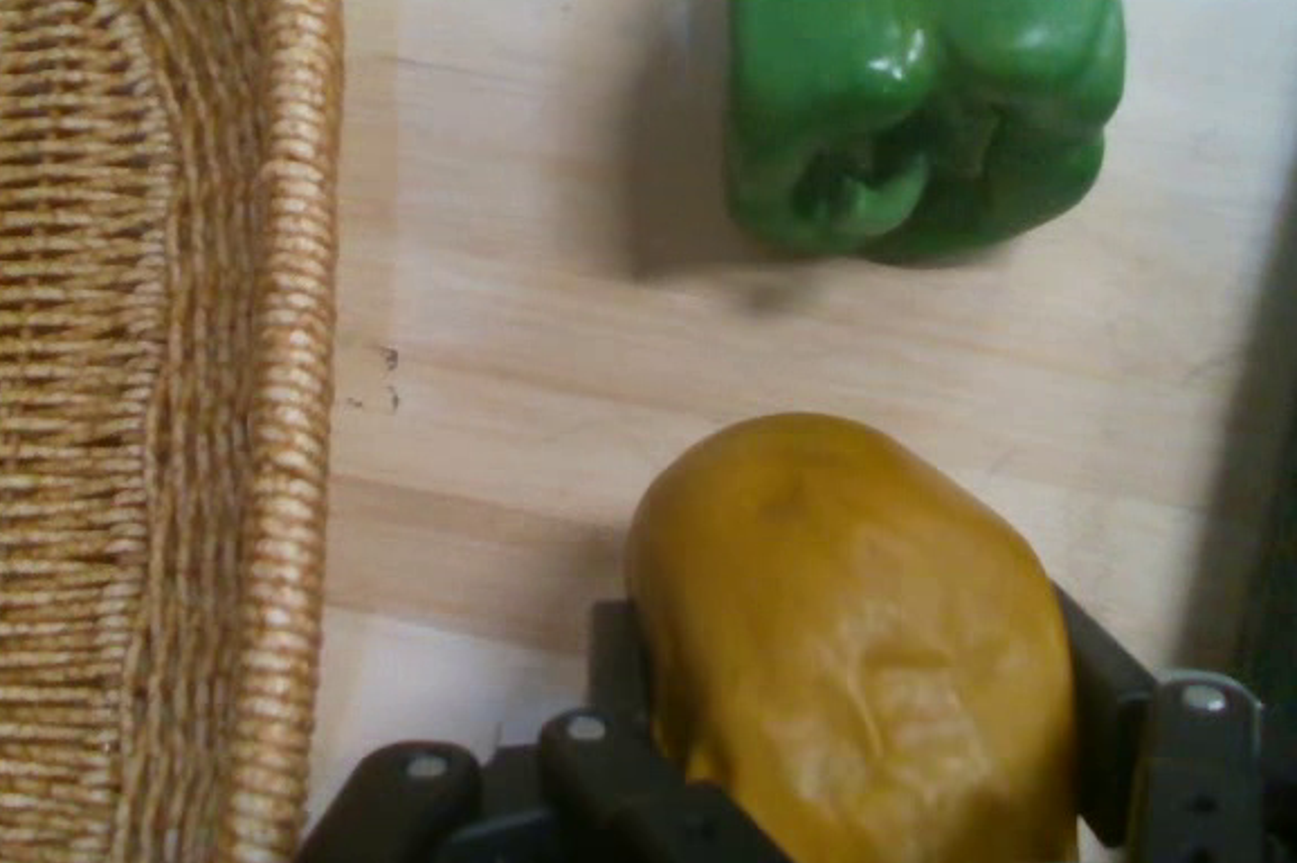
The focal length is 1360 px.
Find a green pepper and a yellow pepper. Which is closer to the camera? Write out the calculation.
Green pepper: at (918, 61), depth ~ 20.5 cm
Yellow pepper: at (857, 637), depth ~ 15.1 cm
Compare the depths: 15.1 < 20.5
Answer: yellow pepper
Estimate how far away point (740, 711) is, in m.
0.147
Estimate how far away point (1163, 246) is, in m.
0.261
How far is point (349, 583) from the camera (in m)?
0.245
